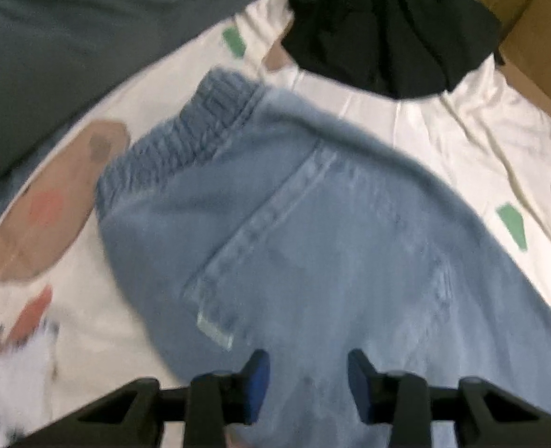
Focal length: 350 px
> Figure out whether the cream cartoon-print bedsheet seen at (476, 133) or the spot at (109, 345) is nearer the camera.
The spot at (109, 345).
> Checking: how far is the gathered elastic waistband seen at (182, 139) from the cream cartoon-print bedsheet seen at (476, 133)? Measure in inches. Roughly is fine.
About 13 inches.
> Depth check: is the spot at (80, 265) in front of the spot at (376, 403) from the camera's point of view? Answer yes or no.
No.
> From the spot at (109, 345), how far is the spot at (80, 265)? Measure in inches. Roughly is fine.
About 3 inches.
